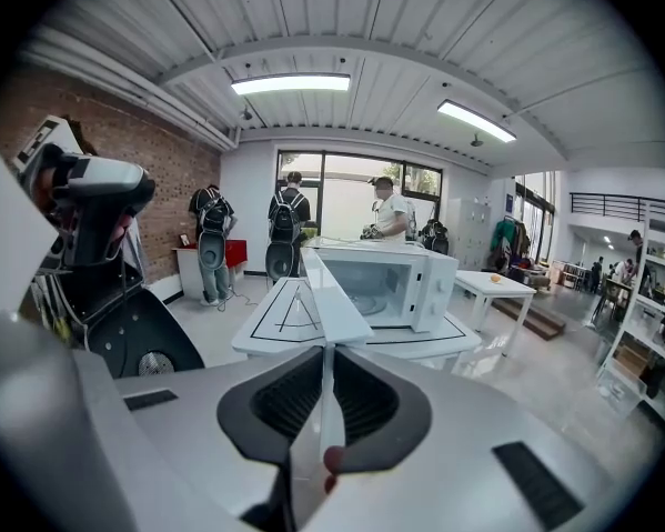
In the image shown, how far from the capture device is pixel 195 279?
6.807 ft

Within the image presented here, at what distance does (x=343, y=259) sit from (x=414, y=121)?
3115 mm

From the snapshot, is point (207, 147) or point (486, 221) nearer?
point (207, 147)

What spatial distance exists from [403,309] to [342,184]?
3.320m

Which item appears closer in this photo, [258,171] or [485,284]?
[485,284]

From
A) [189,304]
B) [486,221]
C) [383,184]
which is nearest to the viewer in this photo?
[383,184]

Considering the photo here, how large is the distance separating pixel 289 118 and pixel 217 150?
1.585 metres

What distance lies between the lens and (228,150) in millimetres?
2704

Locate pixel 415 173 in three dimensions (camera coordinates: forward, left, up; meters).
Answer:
(3.217, -1.848, 2.045)

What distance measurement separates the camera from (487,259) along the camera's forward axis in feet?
9.932

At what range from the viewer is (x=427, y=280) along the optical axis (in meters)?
0.458

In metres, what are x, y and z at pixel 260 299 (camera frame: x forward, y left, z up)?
(2.488, 1.130, -0.524)

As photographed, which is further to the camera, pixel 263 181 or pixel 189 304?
pixel 263 181

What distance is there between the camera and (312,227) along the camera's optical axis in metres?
3.432

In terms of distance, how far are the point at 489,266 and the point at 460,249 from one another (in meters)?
1.151

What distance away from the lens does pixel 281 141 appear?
9.077 ft

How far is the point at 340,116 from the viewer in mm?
2206

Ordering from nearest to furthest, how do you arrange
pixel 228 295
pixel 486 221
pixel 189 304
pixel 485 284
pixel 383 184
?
pixel 485 284 → pixel 383 184 → pixel 189 304 → pixel 228 295 → pixel 486 221

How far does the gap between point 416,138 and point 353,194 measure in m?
1.730

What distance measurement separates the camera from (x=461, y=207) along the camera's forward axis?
8.791ft

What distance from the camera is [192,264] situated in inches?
79.49

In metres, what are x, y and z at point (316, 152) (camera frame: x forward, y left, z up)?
(3.066, 0.323, 2.341)

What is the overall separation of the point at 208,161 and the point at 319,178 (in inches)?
86.27
